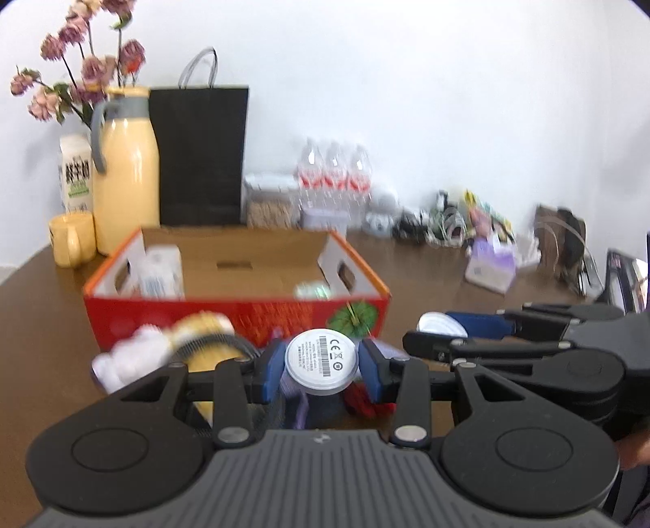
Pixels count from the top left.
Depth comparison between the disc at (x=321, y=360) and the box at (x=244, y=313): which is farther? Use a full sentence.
In this photo, of the disc at (x=321, y=360) and the box at (x=244, y=313), the more distant one is the box.
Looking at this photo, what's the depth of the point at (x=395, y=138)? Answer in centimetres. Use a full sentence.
The estimated depth of the point at (x=395, y=138) from the camera is 75.9 centimetres.
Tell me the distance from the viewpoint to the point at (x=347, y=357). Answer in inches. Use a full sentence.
Relative to the camera, the point at (x=347, y=357) sits at a depth of 5.6 inches.
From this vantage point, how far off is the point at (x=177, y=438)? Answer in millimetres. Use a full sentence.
The estimated depth of the point at (x=177, y=438) from the camera is 54 millimetres.
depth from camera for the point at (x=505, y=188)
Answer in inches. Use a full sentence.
Seen from the camera, the point at (x=505, y=188) lies at a depth of 35.3 inches.
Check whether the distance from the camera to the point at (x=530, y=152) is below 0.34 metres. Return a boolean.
False
